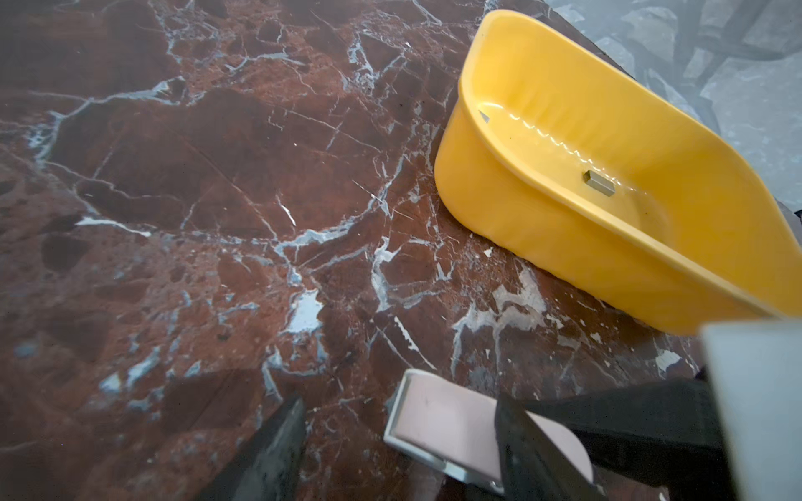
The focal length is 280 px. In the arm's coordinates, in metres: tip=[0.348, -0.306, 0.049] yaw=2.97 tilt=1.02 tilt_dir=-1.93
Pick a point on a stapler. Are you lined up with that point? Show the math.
Stapler: at (433, 426)
Spot straight below the gripper: (372, 415)
Gap right in the image ≈ 0.015 m
Gap up in the image ≈ -0.005 m
Image right, in the arm's axes = (cos(yaw), sin(yaw)) = (cos(2.97), sin(2.97)) = (-0.985, 0.171)
Image up, in the arm's axes = (-sin(yaw), cos(yaw)) = (-0.171, -0.985)
Move = gap right × image right + gap up × image up = 0.015 × (-0.985, 0.171) + (-0.005) × (-0.171, -0.985) = (-0.014, 0.007) m
Target = tip + move = (0.348, -0.306) + (-0.014, 0.007) = (0.334, -0.299) m
Distance to move = √((-0.014)² + 0.007²) = 0.016 m
Lined up (within 0.02 m)? 0.016 < 0.02, so yes
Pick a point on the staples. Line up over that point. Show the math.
Staples: at (598, 184)
Spot straight below the gripper: (372, 415)
Gap right in the image ≈ 0.190 m
Gap up in the image ≈ 0.163 m
Image right, in the arm's axes = (cos(yaw), sin(yaw)) = (cos(2.97), sin(2.97)) = (-0.985, 0.171)
Image up, in the arm's axes = (-sin(yaw), cos(yaw)) = (-0.171, -0.985)
Move = gap right × image right + gap up × image up = 0.190 × (-0.985, 0.171) + 0.163 × (-0.171, -0.985) = (-0.215, -0.128) m
Target = tip + move = (0.348, -0.306) + (-0.215, -0.128) = (0.133, -0.434) m
Distance to move = √((-0.215)² + (-0.128)²) = 0.250 m
Lined up to begin with (within 0.02 m)? 0.250 ≥ 0.02, so no
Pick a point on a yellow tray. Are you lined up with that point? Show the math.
Yellow tray: at (500, 203)
Spot straight below the gripper: (372, 415)
Gap right in the image ≈ 0.056 m
Gap up in the image ≈ 0.092 m
Image right, in the arm's axes = (cos(yaw), sin(yaw)) = (cos(2.97), sin(2.97)) = (-0.985, 0.171)
Image up, in the arm's axes = (-sin(yaw), cos(yaw)) = (-0.171, -0.985)
Move = gap right × image right + gap up × image up = 0.056 × (-0.985, 0.171) + 0.092 × (-0.171, -0.985) = (-0.071, -0.081) m
Target = tip + move = (0.348, -0.306) + (-0.071, -0.081) = (0.277, -0.387) m
Distance to move = √((-0.071)² + (-0.081)²) = 0.108 m
Lined up (within 0.02 m)? 0.108 ≥ 0.02, so no
